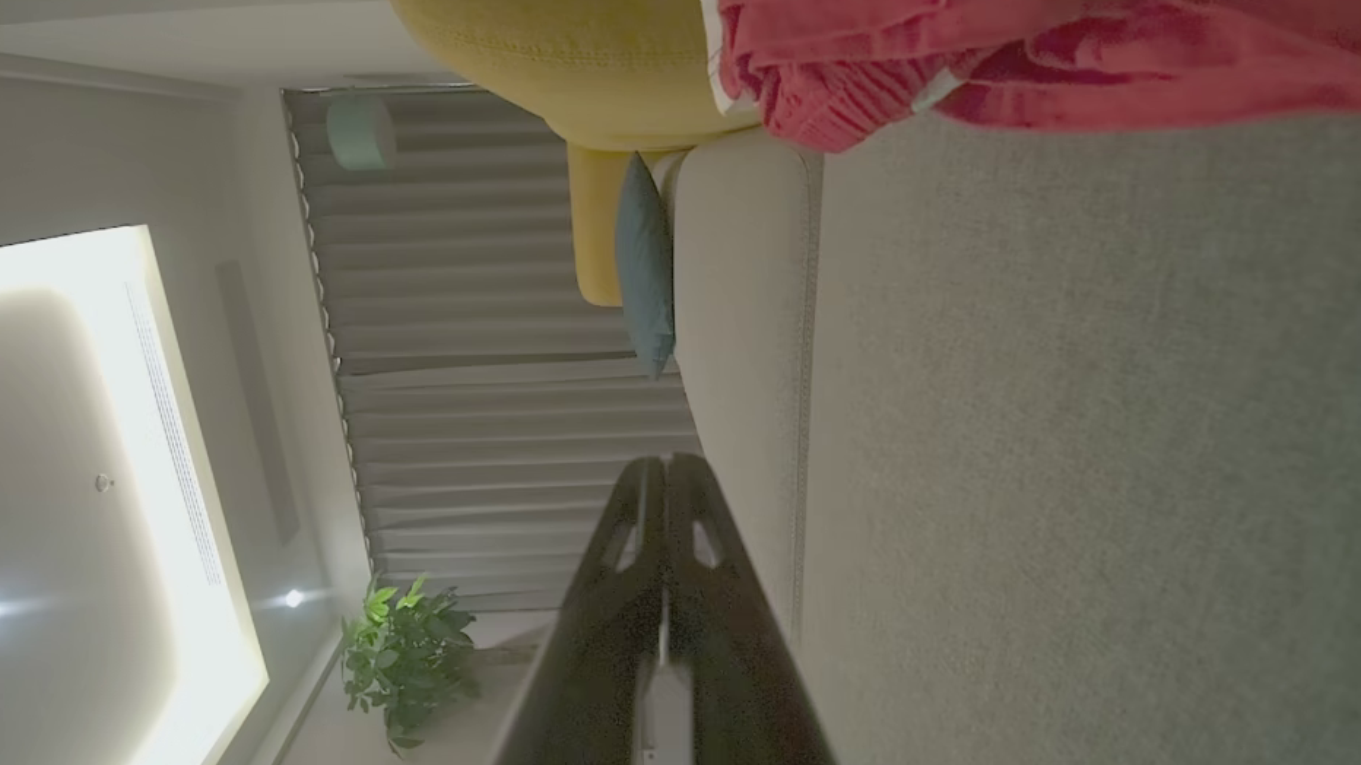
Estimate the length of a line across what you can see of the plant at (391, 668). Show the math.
Physical span ≈ 70.3 cm
Edges: (351, 704), (459, 610)
Span in pixels = √((459 - 351)² + (704 - 610)²) = 143 px
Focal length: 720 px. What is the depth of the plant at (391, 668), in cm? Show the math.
Depth = focal length × physical span / span in pixels = 720 × 70.3 / 143 = 354.0 cm
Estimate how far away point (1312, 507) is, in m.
0.121
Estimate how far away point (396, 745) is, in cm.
345.8
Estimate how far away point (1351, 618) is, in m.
0.116
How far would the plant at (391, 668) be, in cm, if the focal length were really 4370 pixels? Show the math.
Depth = focal length × physical span / span in pixels = 4370 × 70.3 / 143 = 2148.3 cm
